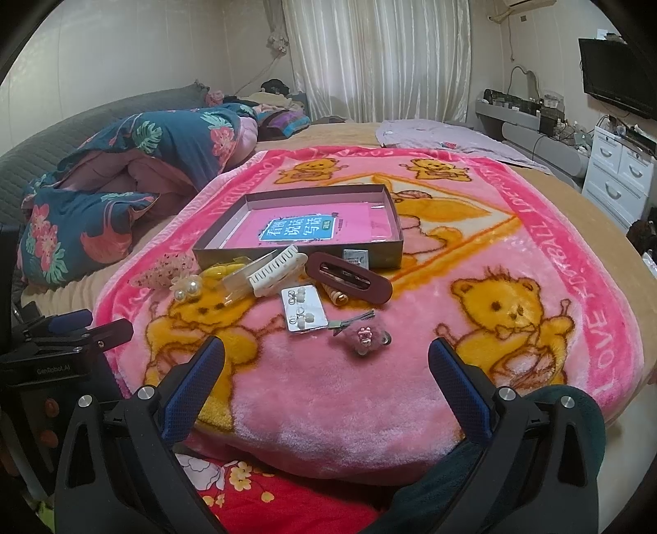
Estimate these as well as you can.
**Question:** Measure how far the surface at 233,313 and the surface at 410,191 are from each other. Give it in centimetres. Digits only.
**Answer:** 45.7

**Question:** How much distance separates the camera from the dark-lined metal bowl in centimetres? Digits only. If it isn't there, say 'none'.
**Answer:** none

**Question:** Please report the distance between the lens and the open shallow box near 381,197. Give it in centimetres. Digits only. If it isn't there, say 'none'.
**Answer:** 48.9

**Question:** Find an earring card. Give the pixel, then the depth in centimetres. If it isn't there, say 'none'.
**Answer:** 304,311, 26.0 cm

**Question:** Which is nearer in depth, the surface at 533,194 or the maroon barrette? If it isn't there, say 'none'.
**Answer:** maroon barrette

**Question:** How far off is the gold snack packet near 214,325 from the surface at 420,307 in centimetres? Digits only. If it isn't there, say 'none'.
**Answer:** none

